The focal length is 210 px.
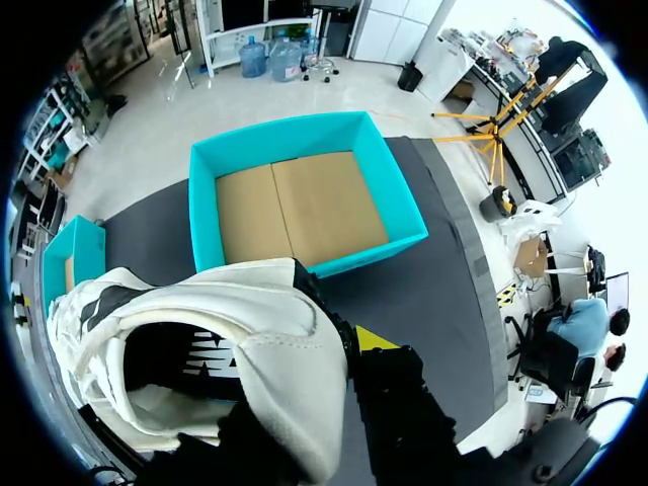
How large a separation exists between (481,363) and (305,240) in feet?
1.946

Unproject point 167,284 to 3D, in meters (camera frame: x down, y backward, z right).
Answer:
(0.078, -0.363, -0.384)

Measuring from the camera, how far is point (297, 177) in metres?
0.467

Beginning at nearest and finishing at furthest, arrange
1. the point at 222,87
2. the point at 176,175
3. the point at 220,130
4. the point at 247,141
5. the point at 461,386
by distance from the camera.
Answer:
the point at 247,141 → the point at 461,386 → the point at 176,175 → the point at 220,130 → the point at 222,87

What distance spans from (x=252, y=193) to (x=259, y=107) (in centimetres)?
156.0

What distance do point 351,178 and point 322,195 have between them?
3.47 inches

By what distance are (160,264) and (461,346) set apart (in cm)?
77.0

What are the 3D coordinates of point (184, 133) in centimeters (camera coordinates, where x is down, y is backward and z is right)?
(-100.3, -127.3, -131.8)

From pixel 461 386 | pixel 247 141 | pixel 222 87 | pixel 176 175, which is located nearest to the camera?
pixel 247 141

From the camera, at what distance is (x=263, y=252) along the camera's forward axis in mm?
415

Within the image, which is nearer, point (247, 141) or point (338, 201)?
point (247, 141)

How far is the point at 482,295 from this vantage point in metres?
0.494

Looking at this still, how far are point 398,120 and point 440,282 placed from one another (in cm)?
177.7

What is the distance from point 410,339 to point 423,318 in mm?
58

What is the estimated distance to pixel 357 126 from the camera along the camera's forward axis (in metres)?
0.424

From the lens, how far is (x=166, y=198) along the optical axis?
0.404 meters

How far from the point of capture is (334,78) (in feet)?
5.575

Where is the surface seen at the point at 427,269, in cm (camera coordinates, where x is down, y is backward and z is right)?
(4.9, -47.7, 21.5)

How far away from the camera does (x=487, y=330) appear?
47.2cm

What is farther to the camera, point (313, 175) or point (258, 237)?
point (313, 175)

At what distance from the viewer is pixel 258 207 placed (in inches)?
17.13

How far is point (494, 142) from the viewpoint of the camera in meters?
1.358

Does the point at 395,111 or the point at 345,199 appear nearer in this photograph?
the point at 345,199
